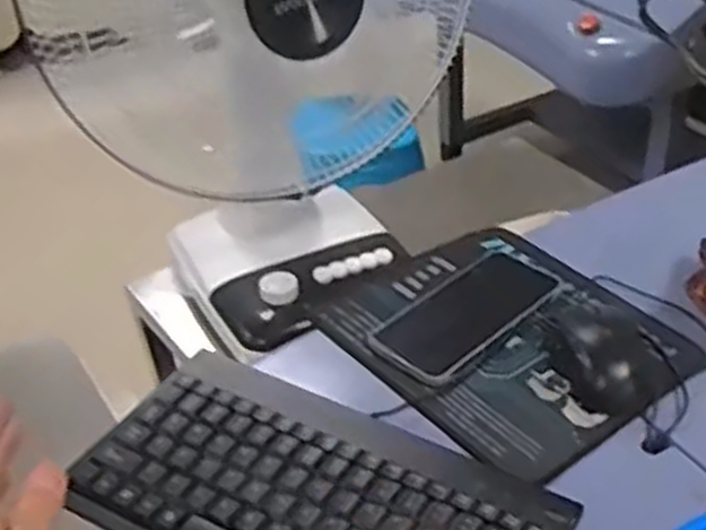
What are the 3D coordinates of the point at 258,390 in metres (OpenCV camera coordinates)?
(-0.060, 0.084, 0.608)

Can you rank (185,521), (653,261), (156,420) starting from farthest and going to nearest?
1. (653,261)
2. (156,420)
3. (185,521)

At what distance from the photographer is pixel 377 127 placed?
1.08 m

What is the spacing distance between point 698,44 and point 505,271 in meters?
1.00

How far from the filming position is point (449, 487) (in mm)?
536

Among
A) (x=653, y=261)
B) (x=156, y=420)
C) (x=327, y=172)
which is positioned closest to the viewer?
(x=156, y=420)

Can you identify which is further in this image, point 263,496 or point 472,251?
point 472,251

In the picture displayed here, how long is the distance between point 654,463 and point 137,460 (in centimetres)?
33.3

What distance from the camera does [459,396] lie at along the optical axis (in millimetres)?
633

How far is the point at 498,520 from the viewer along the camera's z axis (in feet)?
1.69

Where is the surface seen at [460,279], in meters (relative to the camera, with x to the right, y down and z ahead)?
(0.089, 0.012, 0.731)

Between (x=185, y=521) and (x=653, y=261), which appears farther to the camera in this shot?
(x=653, y=261)

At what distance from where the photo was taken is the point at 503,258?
29.54 inches

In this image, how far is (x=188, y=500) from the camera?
1.804 ft

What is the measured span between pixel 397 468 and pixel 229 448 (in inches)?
4.23

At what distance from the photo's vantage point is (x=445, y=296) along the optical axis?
2.350ft

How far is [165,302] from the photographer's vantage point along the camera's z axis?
1.21 m

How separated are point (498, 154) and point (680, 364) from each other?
87.8 centimetres

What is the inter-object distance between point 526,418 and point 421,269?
0.19 metres

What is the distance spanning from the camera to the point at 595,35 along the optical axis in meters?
1.57

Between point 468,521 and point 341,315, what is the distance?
0.785 ft

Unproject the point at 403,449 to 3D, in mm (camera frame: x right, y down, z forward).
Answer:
(33, 117, 565)

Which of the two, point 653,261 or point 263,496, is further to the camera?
point 653,261
